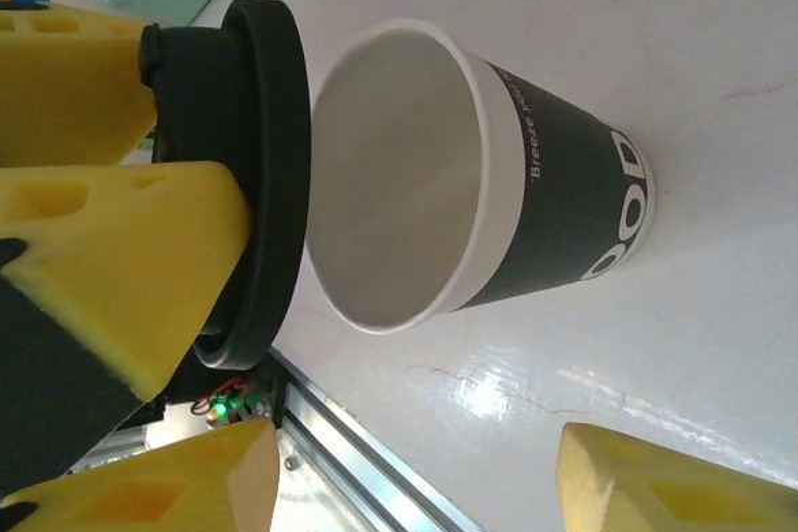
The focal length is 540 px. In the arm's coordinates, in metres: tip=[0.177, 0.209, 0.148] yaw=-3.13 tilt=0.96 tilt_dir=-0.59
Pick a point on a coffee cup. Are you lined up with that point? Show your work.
Coffee cup: at (564, 202)
Where the gripper would land if lowered vertically: (722, 360)
Gap right in the picture ≈ -0.015 m
Gap up in the picture ≈ 0.050 m
Picture right, in the arm's axes = (cos(yaw), sin(yaw)) = (cos(-3.13), sin(-3.13)) = (-1.000, -0.012)
Picture up, in the arm's axes = (-sin(yaw), cos(yaw)) = (0.012, -1.000)
Move = gap right × picture right + gap up × picture up = -0.015 × (-1.000, -0.012) + 0.050 × (0.012, -1.000) = (0.016, -0.050) m
Target = tip + move = (0.177, 0.209) + (0.016, -0.050) = (0.193, 0.159) m
Length of the move = √(0.016² + (-0.050)²) = 0.052 m
Lined up (within 0.02 m)? 0.052 ≥ 0.02, so no
